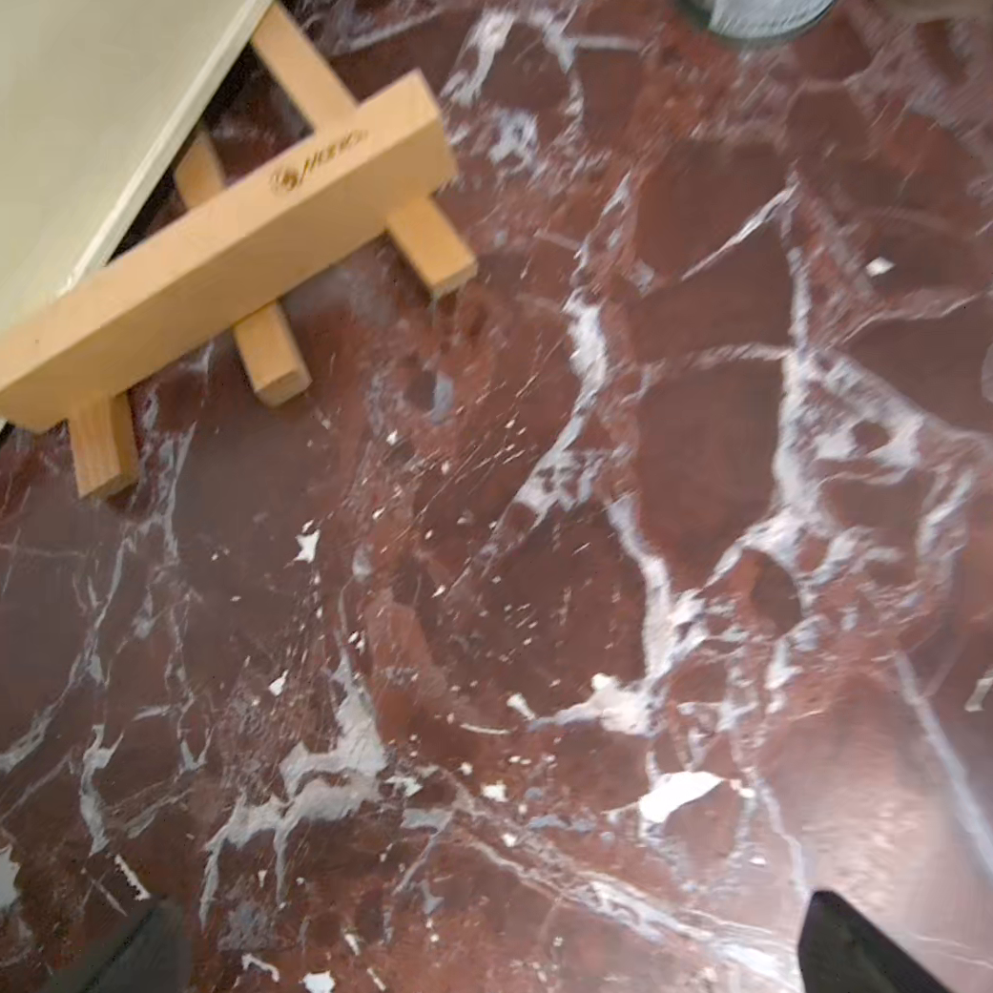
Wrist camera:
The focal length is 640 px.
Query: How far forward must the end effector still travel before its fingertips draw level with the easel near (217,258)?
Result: 0.183 m.
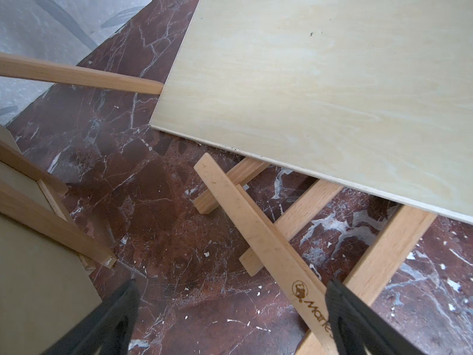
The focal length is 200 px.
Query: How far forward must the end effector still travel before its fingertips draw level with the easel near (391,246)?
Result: 0.046 m.
